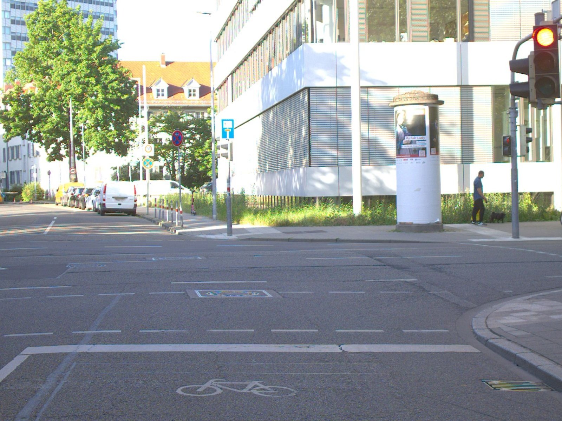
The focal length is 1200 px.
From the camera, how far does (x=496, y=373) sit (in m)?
10.4

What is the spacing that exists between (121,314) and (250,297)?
2.39 m

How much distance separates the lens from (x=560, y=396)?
30.9ft

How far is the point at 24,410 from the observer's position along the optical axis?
840 centimetres

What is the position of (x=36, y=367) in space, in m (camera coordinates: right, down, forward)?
(-2.10, 1.34, 10.31)

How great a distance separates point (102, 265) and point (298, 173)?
98.9ft

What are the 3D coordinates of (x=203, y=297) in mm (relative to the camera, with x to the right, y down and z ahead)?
(-1048, 1164, 16184)

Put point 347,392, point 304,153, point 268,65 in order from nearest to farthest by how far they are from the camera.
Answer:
point 347,392 → point 304,153 → point 268,65

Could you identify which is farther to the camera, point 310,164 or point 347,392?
point 310,164

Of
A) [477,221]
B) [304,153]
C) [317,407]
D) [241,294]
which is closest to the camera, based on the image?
[317,407]

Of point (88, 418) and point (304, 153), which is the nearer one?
point (88, 418)

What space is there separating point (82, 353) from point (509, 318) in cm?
530

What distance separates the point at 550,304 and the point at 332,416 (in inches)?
306

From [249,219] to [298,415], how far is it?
36496 millimetres

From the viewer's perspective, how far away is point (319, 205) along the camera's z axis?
4812 centimetres

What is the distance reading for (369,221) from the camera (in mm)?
40081

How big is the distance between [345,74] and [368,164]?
5271 mm

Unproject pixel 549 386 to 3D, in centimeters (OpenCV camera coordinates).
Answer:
(216, 141, 969)

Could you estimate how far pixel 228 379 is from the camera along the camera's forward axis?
31.9ft

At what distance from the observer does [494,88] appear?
47843 millimetres

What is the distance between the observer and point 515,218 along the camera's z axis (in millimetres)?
40296

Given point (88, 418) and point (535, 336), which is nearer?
point (88, 418)

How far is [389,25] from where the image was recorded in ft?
170
